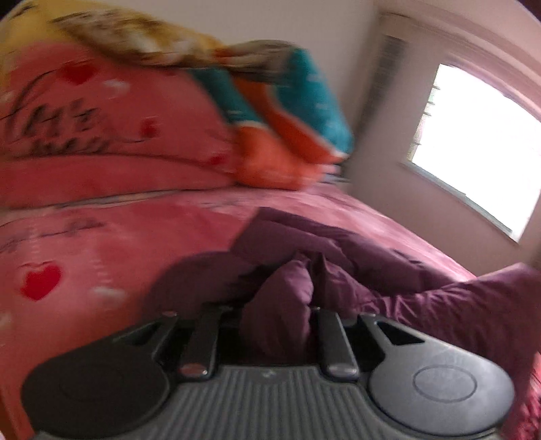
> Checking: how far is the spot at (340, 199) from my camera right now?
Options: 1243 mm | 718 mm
1243 mm
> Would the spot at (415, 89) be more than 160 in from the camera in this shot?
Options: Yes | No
No
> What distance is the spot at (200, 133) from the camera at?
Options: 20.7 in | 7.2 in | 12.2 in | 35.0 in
20.7 in
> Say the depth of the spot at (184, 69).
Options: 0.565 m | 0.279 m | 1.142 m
0.565 m
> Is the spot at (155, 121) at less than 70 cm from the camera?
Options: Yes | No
Yes
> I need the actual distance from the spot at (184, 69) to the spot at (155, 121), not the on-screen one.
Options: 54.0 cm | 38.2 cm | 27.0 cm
27.0 cm
